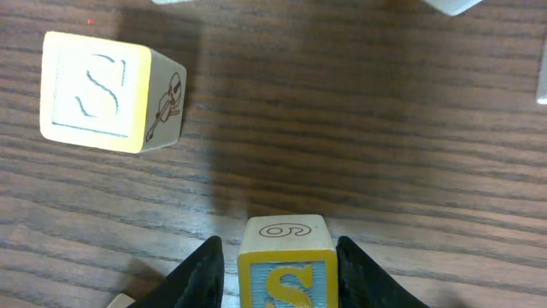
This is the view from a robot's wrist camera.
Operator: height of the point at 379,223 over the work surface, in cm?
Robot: 0.0 cm
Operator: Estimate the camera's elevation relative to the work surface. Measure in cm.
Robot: 10.7 cm
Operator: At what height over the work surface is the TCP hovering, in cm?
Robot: 1.7 cm
